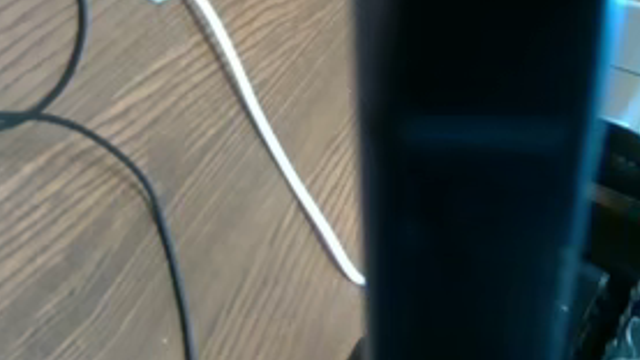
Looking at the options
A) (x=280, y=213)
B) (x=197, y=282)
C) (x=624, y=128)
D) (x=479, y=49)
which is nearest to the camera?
(x=479, y=49)

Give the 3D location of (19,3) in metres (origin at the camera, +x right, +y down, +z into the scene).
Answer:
(-0.192, -0.115, 0.501)

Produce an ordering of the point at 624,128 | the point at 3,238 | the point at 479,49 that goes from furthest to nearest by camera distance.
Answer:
1. the point at 3,238
2. the point at 624,128
3. the point at 479,49

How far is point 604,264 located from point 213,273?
42.5cm

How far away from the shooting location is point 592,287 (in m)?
0.163

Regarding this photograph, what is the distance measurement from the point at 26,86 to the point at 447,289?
0.478 metres

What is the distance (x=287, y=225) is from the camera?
2.124 ft

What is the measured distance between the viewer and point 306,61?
75.2cm

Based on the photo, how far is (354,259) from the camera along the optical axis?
70.3 cm

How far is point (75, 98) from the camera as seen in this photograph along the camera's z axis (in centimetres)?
51.3

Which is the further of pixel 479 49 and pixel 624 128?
pixel 624 128

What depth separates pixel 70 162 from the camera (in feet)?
1.623

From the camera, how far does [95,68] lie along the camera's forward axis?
533 millimetres

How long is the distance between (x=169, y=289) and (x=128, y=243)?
43mm

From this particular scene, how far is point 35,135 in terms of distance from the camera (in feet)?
1.577

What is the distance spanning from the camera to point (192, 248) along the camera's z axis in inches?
21.85

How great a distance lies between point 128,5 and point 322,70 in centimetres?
24.2

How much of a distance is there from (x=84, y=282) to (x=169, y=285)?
66 millimetres

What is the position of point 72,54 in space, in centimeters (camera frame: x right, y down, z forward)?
(-16.5, -8.6, 52.2)

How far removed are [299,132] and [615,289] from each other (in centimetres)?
55.2

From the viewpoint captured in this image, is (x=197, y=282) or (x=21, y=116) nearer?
(x=21, y=116)

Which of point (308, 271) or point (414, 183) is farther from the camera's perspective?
point (308, 271)

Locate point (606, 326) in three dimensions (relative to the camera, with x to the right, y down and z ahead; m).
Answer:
(0.064, 0.033, 0.165)
